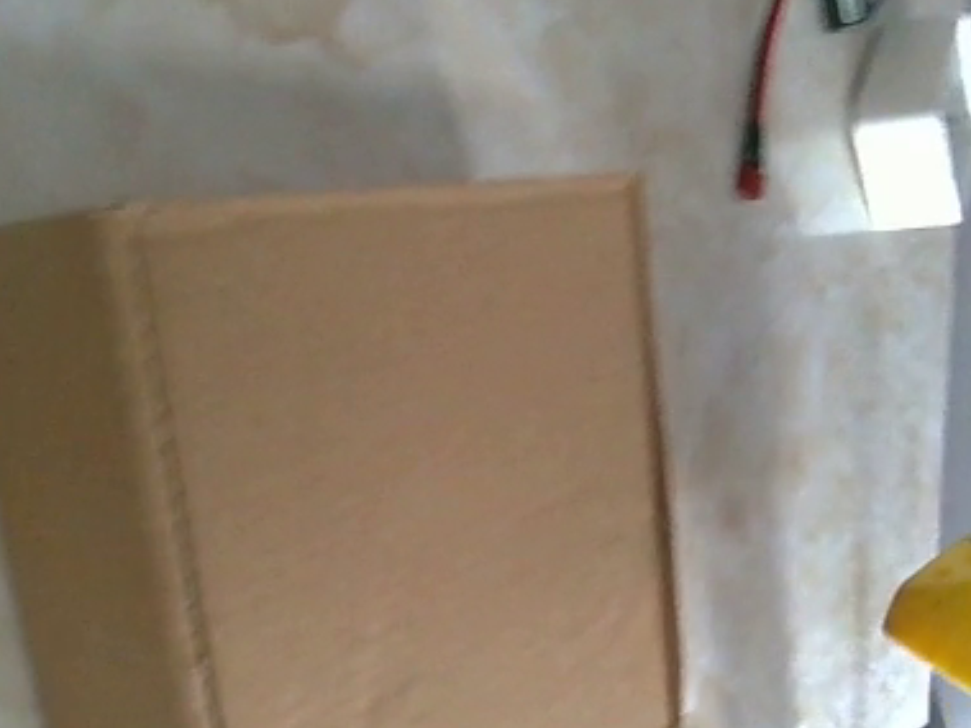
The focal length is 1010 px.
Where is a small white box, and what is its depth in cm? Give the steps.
Location: (923, 103)
Opposite edges: (911, 18), (927, 227)
Span in pixels = √((927 − 911)² + (227 − 18)²) = 210 px
Physical span ≈ 10.7 cm
Depth = focal length × physical span / span in pixels = 1010 × 10.7 / 210 = 51.5 cm
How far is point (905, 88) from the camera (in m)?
0.493
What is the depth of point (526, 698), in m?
0.220
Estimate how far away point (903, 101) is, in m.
0.490
